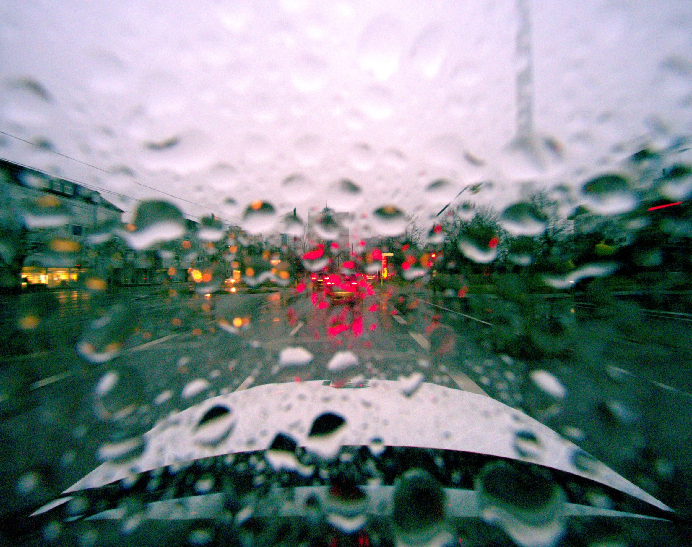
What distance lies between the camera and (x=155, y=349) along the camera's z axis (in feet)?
19.9

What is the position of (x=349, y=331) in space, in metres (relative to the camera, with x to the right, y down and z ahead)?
(0.15, 2.57, 12.91)

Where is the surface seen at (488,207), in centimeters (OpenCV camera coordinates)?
(1769, -809, 3587)

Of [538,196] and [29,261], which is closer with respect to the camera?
[538,196]

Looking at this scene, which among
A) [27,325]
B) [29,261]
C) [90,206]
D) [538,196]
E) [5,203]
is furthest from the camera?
[90,206]

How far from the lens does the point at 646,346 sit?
18.7 feet

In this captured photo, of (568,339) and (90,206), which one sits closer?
(568,339)

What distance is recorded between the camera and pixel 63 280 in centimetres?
4311

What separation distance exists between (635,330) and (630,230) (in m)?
2.01

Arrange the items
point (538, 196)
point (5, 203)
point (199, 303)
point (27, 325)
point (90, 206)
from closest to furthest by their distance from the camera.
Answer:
point (27, 325) → point (199, 303) → point (538, 196) → point (5, 203) → point (90, 206)

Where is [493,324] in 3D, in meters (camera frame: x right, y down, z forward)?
(4.20, 1.43, 8.25)

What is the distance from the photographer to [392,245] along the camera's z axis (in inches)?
1028

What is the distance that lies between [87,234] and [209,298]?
42.1 meters

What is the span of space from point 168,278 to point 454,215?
38352 millimetres

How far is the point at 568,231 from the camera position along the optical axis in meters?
26.2

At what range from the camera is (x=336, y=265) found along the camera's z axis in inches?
518

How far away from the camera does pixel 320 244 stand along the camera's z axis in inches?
1761

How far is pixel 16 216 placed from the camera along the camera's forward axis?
36.7 meters

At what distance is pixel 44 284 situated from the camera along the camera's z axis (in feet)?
132

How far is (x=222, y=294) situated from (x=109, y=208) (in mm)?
46031

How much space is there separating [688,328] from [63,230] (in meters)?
62.5

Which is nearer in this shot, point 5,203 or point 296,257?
point 296,257

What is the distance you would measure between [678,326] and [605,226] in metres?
2.28
